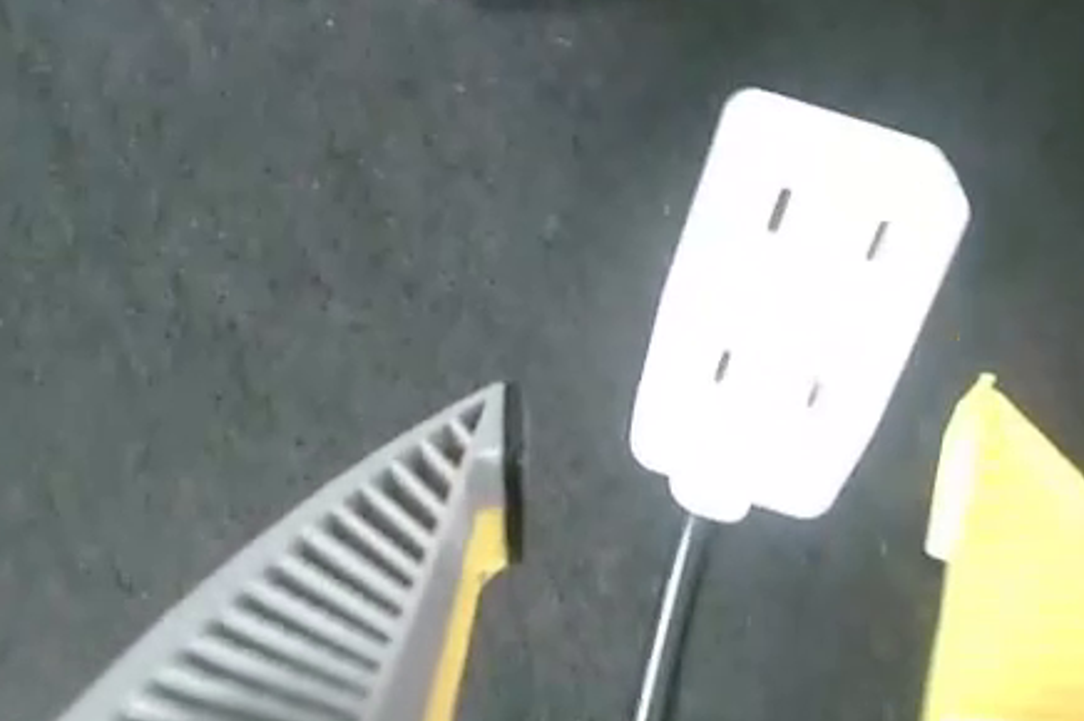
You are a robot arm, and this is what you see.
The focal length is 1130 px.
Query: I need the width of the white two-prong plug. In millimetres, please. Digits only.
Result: 35
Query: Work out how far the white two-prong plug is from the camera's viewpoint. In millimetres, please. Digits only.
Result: 152
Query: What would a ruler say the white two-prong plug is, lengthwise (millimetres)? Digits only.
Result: 60
